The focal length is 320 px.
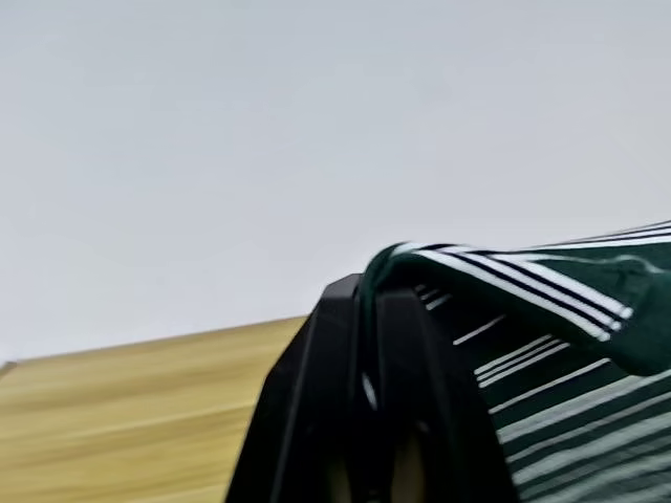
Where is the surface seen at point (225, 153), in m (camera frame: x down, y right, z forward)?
(-0.165, -0.166, 0.457)

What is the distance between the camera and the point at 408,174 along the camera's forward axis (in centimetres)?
50.2

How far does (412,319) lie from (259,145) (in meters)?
0.452

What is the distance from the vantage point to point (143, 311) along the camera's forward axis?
541 millimetres

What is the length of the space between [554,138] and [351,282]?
57.0cm

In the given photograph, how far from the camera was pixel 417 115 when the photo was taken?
0.468m

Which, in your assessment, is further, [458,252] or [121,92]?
[121,92]

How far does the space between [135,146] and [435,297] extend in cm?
50.9

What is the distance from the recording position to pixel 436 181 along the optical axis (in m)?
0.512

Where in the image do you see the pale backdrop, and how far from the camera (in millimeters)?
[316,127], 458 millimeters

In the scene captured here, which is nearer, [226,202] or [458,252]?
[458,252]

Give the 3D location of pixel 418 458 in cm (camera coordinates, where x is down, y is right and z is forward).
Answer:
(3.0, 1.2, 5.0)

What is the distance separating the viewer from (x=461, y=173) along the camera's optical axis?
1.672 ft

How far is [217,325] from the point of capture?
0.567 metres

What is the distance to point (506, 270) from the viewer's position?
0.091 metres

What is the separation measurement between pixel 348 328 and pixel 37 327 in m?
0.699

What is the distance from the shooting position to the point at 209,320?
0.560 m
